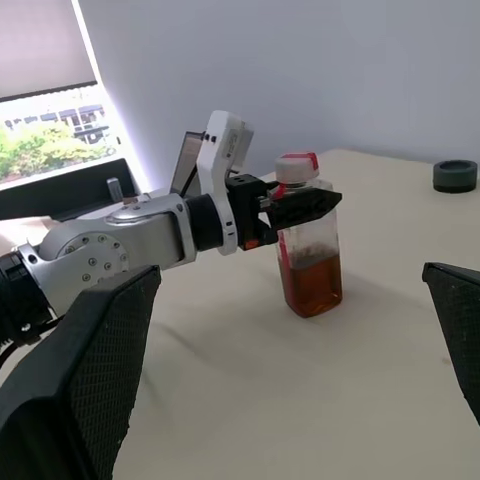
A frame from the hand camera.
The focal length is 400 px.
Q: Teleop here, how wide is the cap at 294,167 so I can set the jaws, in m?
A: Approximately 0.038 m.
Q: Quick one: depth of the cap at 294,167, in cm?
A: It's about 35.0 cm away.
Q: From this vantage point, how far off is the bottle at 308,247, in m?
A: Somewhere near 0.367 m.
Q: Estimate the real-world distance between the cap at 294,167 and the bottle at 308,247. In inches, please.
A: Straight line: 2.9 in.
